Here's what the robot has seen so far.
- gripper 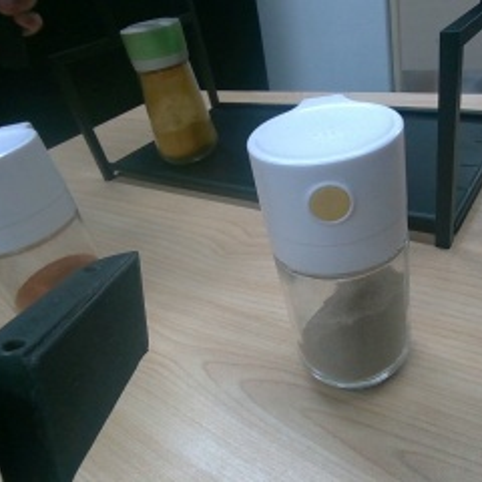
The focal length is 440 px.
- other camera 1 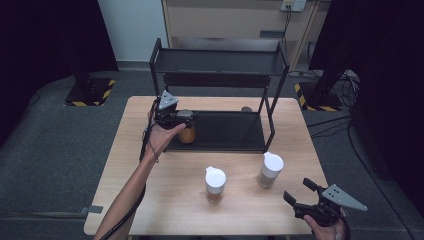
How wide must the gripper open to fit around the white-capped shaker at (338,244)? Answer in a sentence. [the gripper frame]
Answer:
The breadth of the white-capped shaker at (338,244) is about 5.5 cm.
